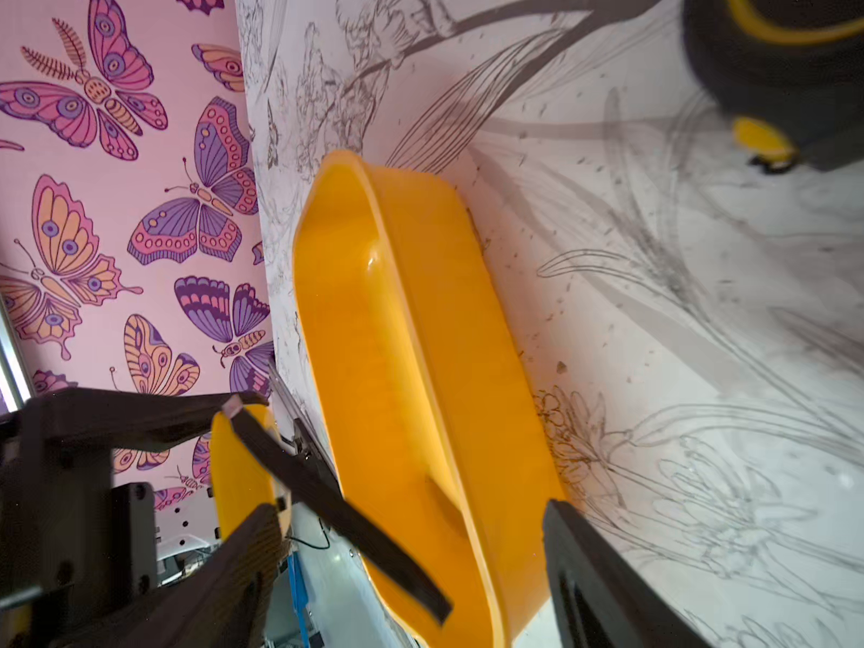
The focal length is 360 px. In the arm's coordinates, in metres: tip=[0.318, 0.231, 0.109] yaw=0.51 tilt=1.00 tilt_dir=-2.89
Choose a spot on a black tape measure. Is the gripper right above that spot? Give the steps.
Black tape measure: at (821, 73)
Going straight down, the gripper lands at: (621, 415)
Offset right in the image ≈ 0.045 m
Offset up in the image ≈ 0.096 m
Image right, in the arm's axes = (cos(yaw), sin(yaw)) = (cos(0.51), sin(0.51)) = (0.873, 0.488)
Image up, in the arm's axes = (-sin(yaw), cos(yaw)) = (-0.488, 0.873)
Move = offset right · image right + offset up · image up = 0.045 · (0.873, 0.488) + 0.096 · (-0.488, 0.873) = (-0.008, 0.106) m
Target = tip + move = (0.318, 0.231) + (-0.008, 0.106) = (0.310, 0.337) m
Length of the move = √((-0.008)² + 0.106²) = 0.106 m
Lined up (within 0.02 m)? 0.106 ≥ 0.02, so no
